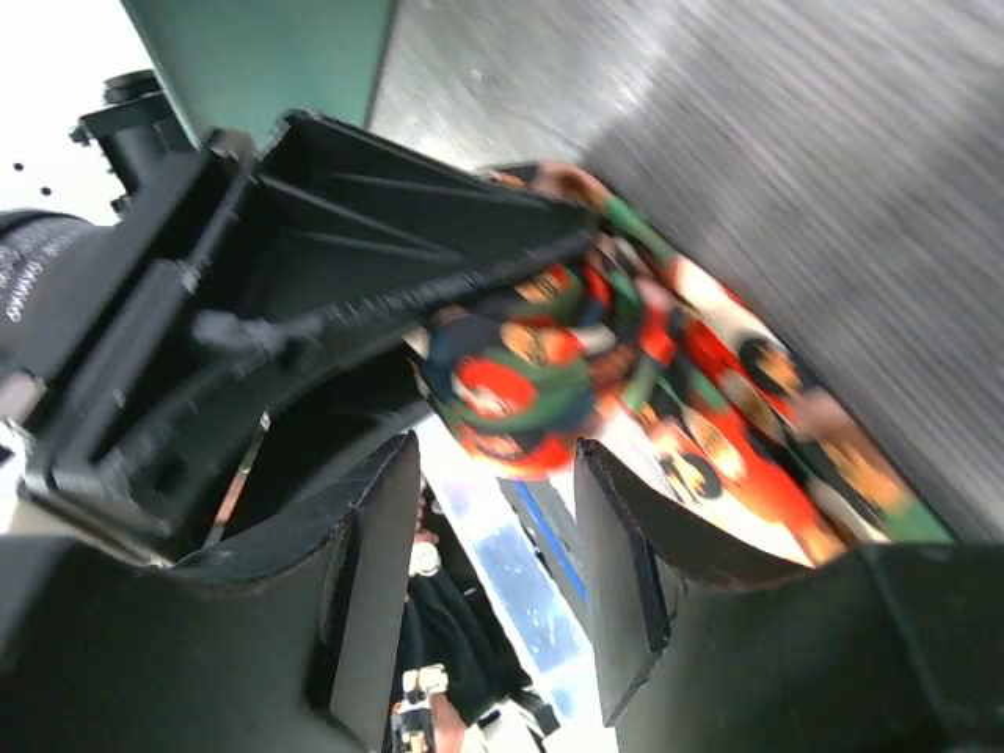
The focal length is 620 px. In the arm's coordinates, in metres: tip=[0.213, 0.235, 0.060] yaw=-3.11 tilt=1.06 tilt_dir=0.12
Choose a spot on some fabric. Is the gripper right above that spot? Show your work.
Fabric: at (625, 328)
Going straight down, the gripper lands at: (494, 449)
Error right in the image ≈ -0.001 m
Error up in the image ≈ 0.023 m
Image right, in the arm's axes = (cos(yaw), sin(yaw)) = (cos(-3.11), sin(-3.11)) = (-1.000, -0.032)
Image up, in the arm's axes = (-sin(yaw), cos(yaw)) = (0.032, -1.000)
Move = error right * image right + error up * image up = -0.001 * (-1.000, -0.032) + 0.023 * (0.032, -1.000) = (0.002, -0.023) m
Target = tip + move = (0.213, 0.235) + (0.002, -0.023) = (0.215, 0.212) m
Length of the move = sqrt(0.002^2 + (-0.023)^2) = 0.023 m
Lined up (within 0.02 m)? 0.023 >= 0.02, so no
